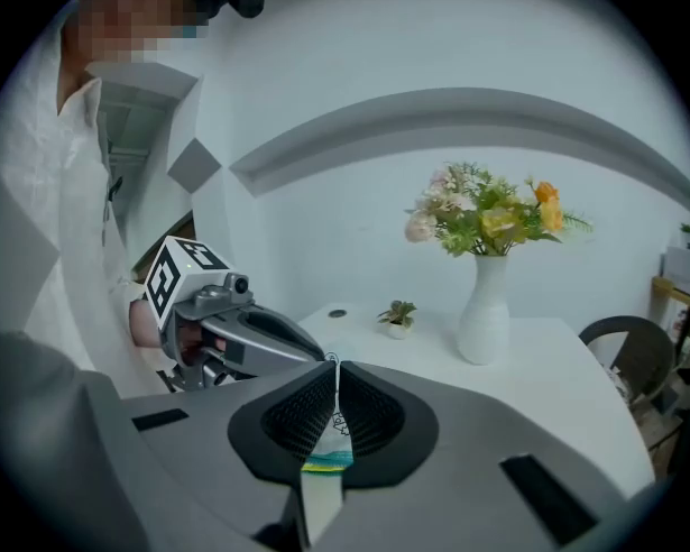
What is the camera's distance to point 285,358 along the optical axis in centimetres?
12.2

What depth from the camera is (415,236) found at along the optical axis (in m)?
0.240

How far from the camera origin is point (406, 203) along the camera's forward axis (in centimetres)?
59.4

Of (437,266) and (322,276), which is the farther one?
(322,276)

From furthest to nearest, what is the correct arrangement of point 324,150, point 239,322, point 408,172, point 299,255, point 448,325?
point 299,255 → point 324,150 → point 408,172 → point 448,325 → point 239,322

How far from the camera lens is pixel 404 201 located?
1.949 ft

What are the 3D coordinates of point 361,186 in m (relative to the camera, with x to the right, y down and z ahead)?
(0.068, -0.358, 0.634)

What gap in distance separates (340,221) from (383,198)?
20.0 centimetres

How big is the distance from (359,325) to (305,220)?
0.540m

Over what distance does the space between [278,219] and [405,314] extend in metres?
0.744

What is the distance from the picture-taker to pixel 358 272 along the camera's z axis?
730mm

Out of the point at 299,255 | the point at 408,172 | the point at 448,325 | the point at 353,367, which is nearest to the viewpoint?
the point at 353,367

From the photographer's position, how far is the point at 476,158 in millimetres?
458

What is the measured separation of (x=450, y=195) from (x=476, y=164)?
0.530m

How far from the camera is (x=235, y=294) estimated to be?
0.525 feet

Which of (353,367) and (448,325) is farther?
(448,325)

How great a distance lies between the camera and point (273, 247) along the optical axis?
86.1cm

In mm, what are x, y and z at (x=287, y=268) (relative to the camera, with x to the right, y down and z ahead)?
(-301, -39, 862)

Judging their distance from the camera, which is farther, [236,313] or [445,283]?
[445,283]

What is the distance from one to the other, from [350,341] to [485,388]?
301 mm

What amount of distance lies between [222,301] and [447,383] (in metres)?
0.346

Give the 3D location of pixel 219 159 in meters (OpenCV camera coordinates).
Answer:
(-0.600, -0.562, 0.606)

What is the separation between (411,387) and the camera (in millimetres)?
68
